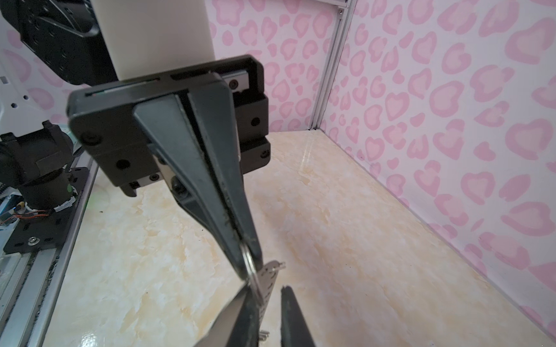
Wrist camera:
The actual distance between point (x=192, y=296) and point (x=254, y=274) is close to 0.297 meters.
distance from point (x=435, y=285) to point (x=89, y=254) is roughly 0.603 meters
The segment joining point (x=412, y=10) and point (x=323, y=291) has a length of 0.651 meters.
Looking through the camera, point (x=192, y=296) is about 0.316 meters away.
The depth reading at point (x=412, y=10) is 0.557 meters.
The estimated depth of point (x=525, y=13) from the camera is 0.395 meters.
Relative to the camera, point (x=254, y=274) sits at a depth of 0.081 meters.
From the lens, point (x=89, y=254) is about 0.334 meters away.
